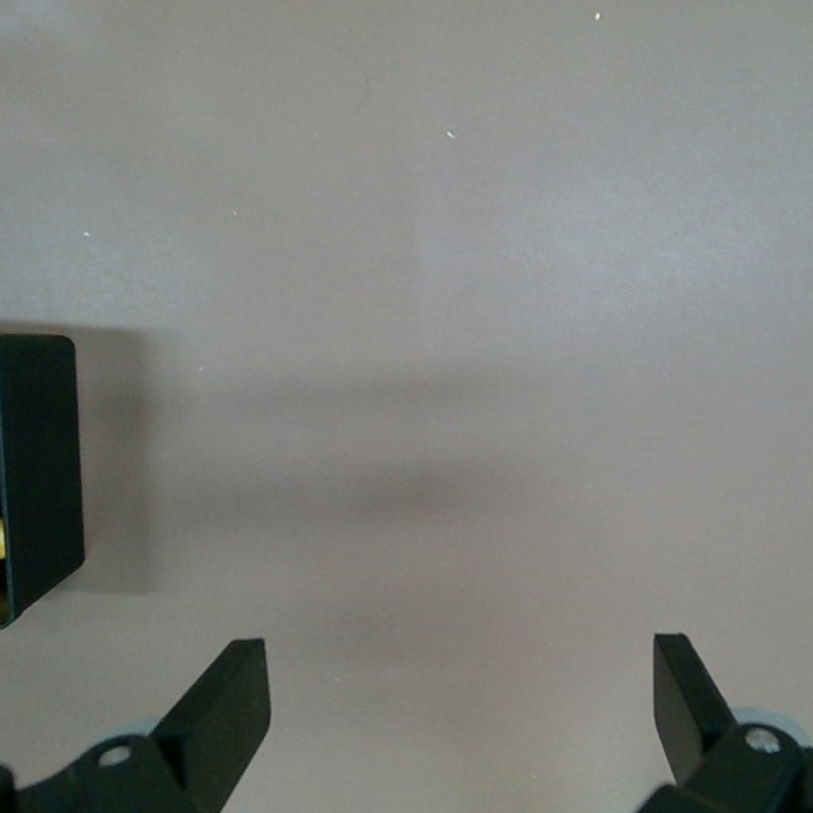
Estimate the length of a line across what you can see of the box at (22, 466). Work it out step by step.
True span ≈ 23.1 cm
Opposite edges: (22, 334), (22, 613)
Span in the image = 613 - 334 = 279 px
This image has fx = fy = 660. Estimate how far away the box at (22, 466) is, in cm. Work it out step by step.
Distance = focal length × true span / span in the image = 660 × 23.1 / 279 = 54.6 cm
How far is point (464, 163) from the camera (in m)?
0.558
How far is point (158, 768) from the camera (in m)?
0.101
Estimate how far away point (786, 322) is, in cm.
56.7
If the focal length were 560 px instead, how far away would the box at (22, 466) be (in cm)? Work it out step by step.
Distance = focal length × true span / span in the image = 560 × 23.1 / 279 = 46.4 cm
